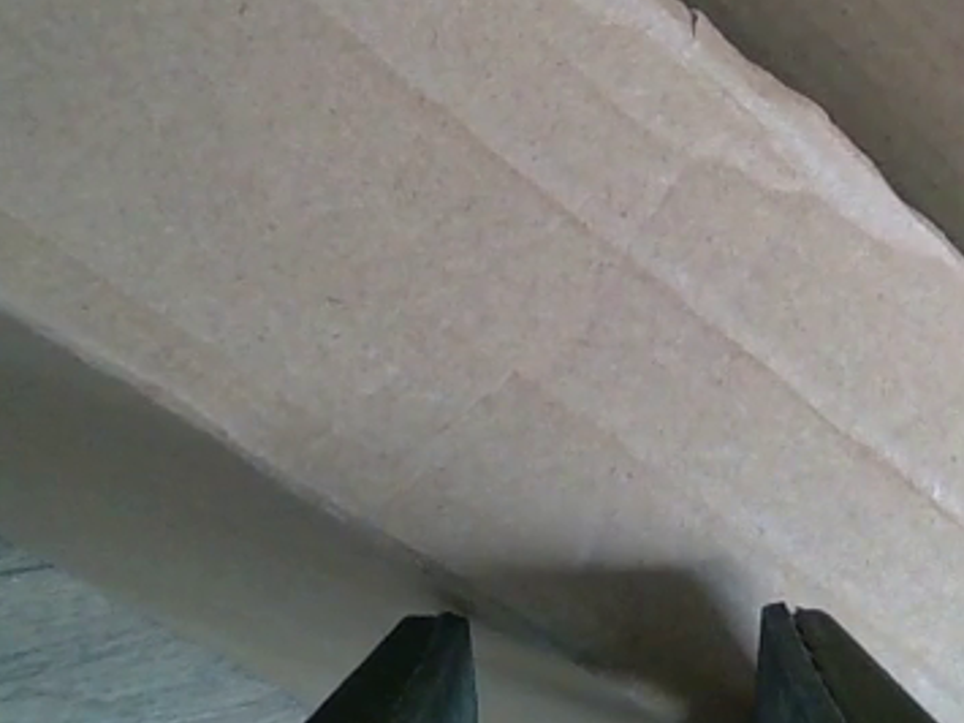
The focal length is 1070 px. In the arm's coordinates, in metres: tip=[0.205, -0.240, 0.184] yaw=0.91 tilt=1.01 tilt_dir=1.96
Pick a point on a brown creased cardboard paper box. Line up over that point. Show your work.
Brown creased cardboard paper box: at (248, 197)
Where the gripper would land: (617, 674)
Error right in the image ≈ -0.043 m
Error up in the image ≈ 0.030 m
Image right, in the arm's axes = (cos(yaw), sin(yaw)) = (cos(0.91), sin(0.91)) = (0.614, 0.790)
Image up, in the arm's axes = (-sin(yaw), cos(yaw)) = (-0.790, 0.614)
Move = error right × image right + error up × image up = -0.043 × (0.614, 0.790) + 0.030 × (-0.790, 0.614) = (-0.050, -0.016) m
New position = tip + move = (0.205, -0.240) + (-0.050, -0.016) = (0.155, -0.256) m
Length of the move = √((-0.050)² + (-0.016)²) = 0.052 m
Already lined up (within 0.02 m)? 0.052 ≥ 0.02, so no
